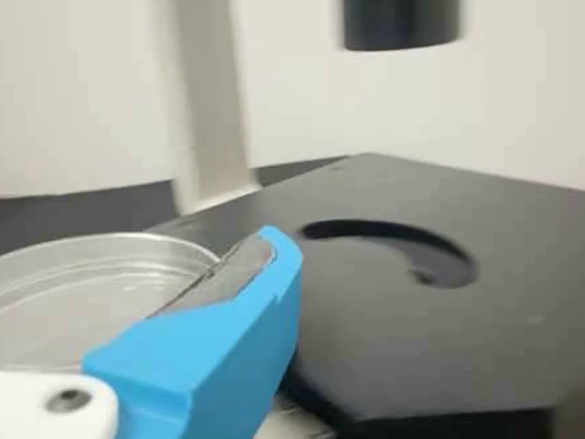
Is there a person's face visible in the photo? No, no face is visible.
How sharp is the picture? The picture is rather soft and blurry, especially around the post and the dark platform.
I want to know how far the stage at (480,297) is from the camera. 192 millimeters.
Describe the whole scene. A blue gripper finger with a grey pad reaches in from the lower left, next to a clear round dish. Beyond it is a flat dark platform with a curved slot in it, and a black cylinder hangs above. A pale upright post and a plain light wall are in the background.
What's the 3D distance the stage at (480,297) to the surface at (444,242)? 45 millimeters.
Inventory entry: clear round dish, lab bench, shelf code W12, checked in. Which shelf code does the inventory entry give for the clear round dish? The shelf code given for the dish is W12.
